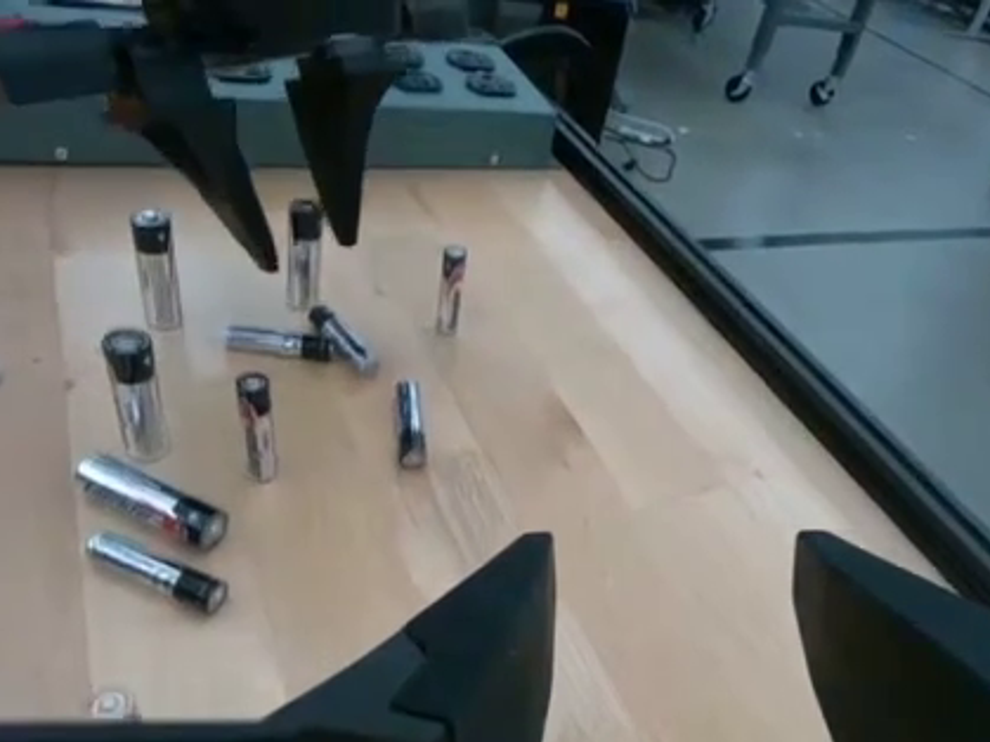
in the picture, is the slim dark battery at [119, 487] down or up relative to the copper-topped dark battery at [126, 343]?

down

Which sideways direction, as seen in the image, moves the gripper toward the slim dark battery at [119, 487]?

left

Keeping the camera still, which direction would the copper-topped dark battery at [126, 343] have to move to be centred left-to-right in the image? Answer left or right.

right

